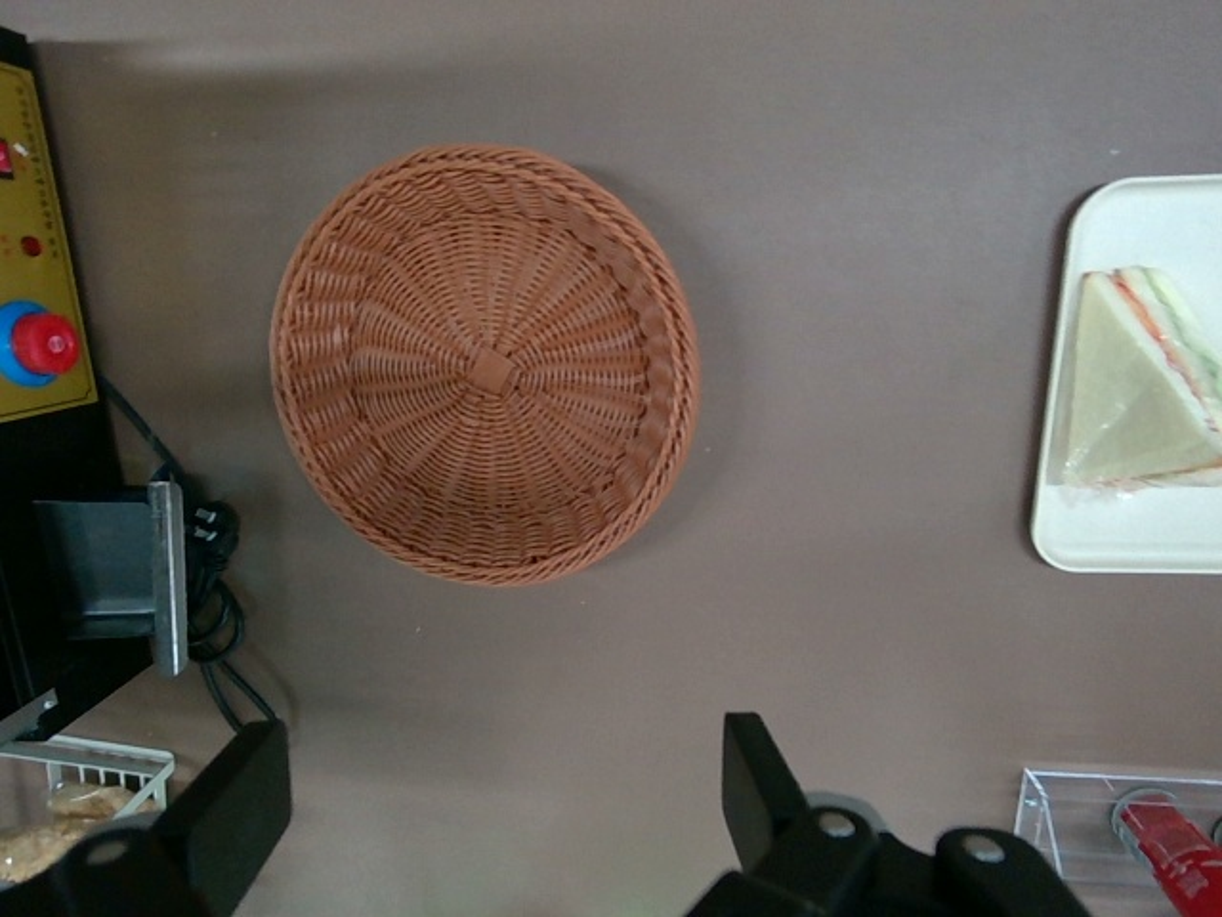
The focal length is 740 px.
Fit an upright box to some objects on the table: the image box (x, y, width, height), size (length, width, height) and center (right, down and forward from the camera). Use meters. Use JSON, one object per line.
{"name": "brown wicker basket", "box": [271, 145, 428, 440], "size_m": [0.283, 0.281, 0.059], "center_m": [-0.085, -0.058, 0.519]}

